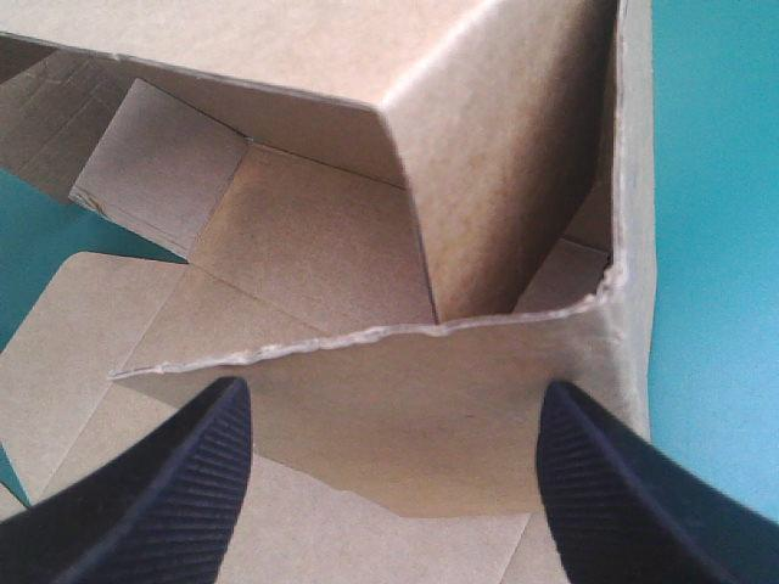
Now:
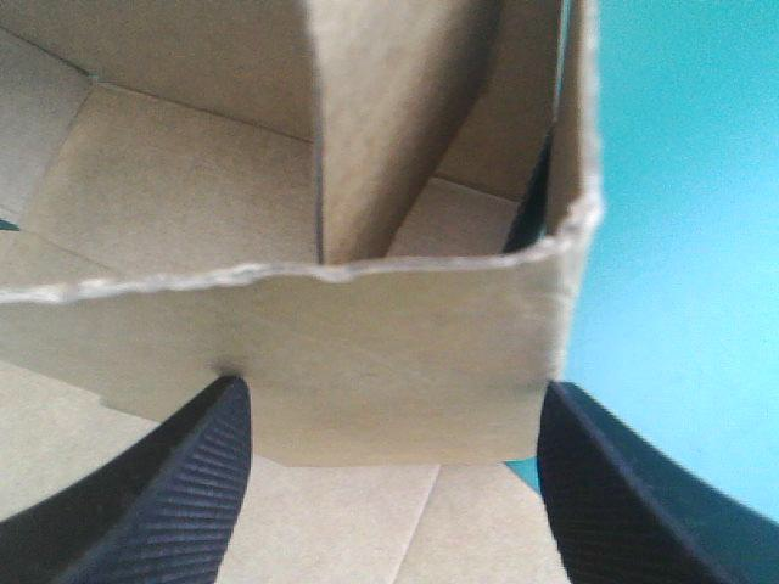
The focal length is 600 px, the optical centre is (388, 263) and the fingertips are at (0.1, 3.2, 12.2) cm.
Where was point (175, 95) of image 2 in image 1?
[314, 155]
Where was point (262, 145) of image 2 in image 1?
[384, 198]
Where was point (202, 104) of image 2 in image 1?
[336, 163]
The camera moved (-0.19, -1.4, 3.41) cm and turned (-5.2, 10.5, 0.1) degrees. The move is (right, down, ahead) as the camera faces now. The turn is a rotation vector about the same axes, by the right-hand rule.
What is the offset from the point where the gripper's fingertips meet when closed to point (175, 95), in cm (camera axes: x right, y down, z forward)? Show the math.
Match in image 1: (314, 155)
Lens distortion: small, but the parallax is too slight for a reliable depth
Estimated depth: about 30.6 cm
Right of the camera: about -10.7 cm
Down from the camera: about -8.5 cm
From the fingertips = (right, down, depth) - fingertips = (-10.7, -8.5, 30.6) - (0.1, 3.2, 12.2) = (-10.8, -11.7, 18.4) cm
Would closing now pinch that exact spot? no
